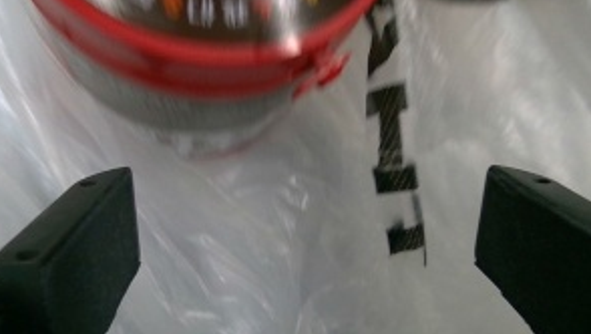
> How much farther than point (191, 328) is point (413, 105) from the camera?
Something like 3.6 cm.
> How far back from the lens is point (447, 67)?
16.6 cm from the camera.
> How far does the camera sit from point (230, 101)?
Approximately 7.4 cm.
> the depth at point (298, 252)?
13.4 cm.
> Report the depth value at point (350, 300).
13.7 cm, roughly.
> How far does point (248, 87) lie from the point of view of this shot?
6.9 cm.
